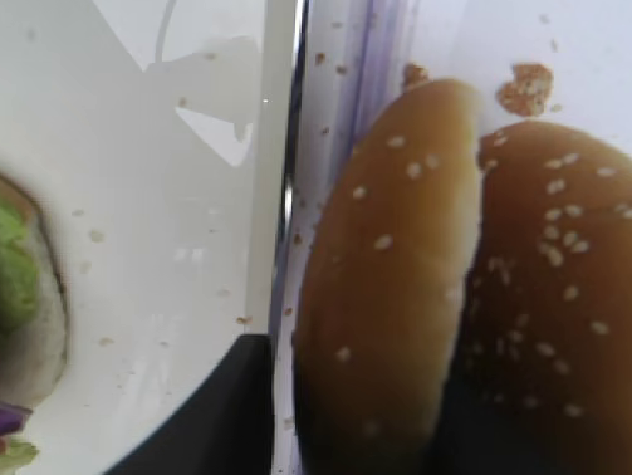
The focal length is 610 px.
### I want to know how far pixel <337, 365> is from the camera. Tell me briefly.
Maybe 8.3 centimetres.

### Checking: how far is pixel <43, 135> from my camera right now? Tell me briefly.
I'd say 16.4 centimetres.

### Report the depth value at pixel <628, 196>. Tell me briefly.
Its depth is about 9.9 centimetres.

